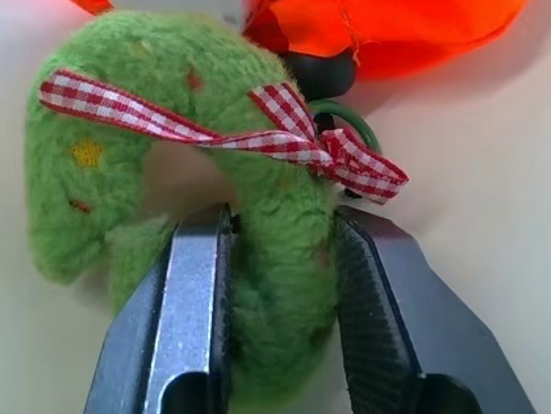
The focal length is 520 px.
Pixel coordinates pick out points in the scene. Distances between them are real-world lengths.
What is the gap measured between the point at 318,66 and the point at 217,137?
4.0cm

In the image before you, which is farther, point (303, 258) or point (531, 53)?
point (531, 53)

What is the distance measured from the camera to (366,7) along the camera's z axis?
0.359 ft

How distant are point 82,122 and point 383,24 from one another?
2.58 inches

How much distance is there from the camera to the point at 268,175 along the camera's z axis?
3.44 inches

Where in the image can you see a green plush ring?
(282, 266)

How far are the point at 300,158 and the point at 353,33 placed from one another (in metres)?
0.04

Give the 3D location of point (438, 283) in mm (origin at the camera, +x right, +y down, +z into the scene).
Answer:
(22, 10, 72)

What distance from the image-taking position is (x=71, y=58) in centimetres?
8.6

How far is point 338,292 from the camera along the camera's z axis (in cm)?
8.6

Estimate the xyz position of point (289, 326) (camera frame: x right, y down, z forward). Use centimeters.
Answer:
(0.2, 1.9, 8.4)

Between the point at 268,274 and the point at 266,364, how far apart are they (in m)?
0.01

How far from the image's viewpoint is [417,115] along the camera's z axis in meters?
0.12

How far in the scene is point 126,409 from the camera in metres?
0.06

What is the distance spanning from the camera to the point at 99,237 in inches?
3.58

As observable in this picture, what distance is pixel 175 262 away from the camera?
0.236ft

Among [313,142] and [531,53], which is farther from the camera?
[531,53]

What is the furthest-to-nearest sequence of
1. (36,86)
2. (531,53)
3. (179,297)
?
(531,53), (36,86), (179,297)
